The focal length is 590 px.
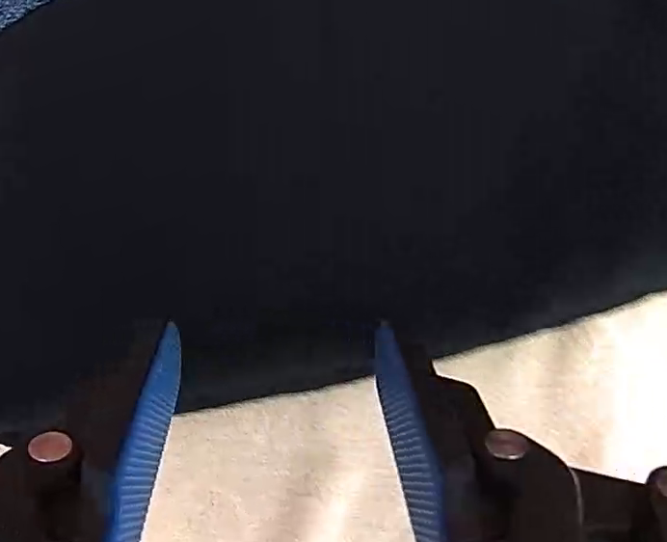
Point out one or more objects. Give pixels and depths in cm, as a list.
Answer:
- cream towel (306,538): 17.4 cm
- pants (433,67): 15.2 cm

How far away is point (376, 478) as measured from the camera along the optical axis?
0.167m

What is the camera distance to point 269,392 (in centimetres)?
17.2

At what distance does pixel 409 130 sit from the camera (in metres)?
0.154

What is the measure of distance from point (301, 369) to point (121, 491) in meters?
0.090

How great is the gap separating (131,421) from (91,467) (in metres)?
0.012

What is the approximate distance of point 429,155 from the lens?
152 millimetres

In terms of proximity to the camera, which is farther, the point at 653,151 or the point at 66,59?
the point at 66,59

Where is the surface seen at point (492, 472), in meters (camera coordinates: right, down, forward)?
(0.023, 0.029, 0.081)

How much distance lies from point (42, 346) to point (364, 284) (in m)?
0.123

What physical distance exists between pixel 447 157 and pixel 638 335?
0.239 ft

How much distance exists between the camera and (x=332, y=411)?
17.2 centimetres

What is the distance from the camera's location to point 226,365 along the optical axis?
169 mm

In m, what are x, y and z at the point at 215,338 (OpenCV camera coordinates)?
(-0.034, 0.020, 0.169)

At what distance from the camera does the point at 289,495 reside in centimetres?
17.6

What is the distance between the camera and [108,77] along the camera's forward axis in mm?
189
